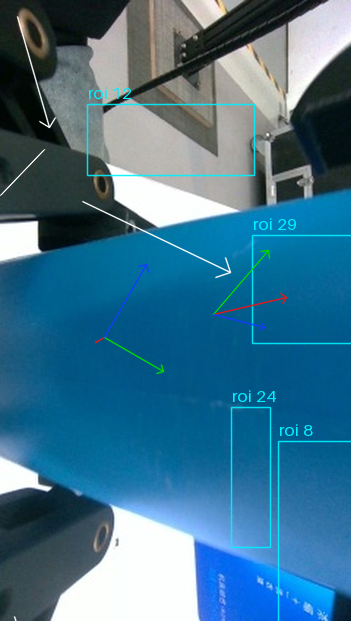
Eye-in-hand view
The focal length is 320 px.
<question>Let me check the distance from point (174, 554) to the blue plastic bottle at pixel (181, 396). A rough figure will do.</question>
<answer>28 cm</answer>
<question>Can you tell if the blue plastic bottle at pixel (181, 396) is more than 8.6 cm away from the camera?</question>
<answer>no</answer>
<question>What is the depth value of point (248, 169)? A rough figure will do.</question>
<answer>188 cm</answer>
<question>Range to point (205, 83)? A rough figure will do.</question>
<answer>151 cm</answer>
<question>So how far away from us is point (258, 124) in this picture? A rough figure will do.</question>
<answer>202 cm</answer>
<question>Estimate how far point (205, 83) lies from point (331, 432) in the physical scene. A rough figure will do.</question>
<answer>184 cm</answer>
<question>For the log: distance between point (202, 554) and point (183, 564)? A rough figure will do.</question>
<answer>2 cm</answer>
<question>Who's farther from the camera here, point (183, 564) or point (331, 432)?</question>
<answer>point (183, 564)</answer>
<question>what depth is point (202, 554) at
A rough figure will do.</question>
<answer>27 cm</answer>
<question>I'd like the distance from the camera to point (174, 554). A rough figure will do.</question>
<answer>26 cm</answer>
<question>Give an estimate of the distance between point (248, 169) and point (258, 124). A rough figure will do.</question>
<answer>39 cm</answer>
